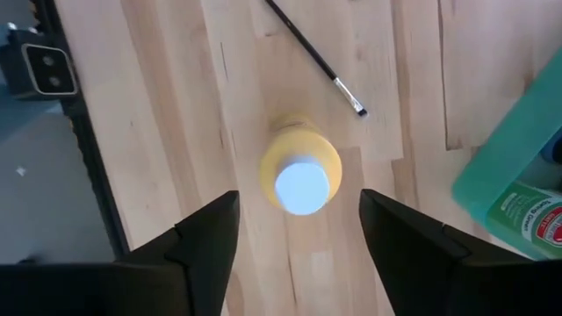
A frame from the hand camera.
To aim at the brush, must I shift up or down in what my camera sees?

up

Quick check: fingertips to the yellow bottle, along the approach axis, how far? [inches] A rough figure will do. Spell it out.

one inch

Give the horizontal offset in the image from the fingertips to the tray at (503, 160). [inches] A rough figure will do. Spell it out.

right by seven inches

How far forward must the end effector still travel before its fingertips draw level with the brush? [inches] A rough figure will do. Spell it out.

eight inches

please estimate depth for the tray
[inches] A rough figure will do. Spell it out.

ten inches

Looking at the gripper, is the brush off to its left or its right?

right

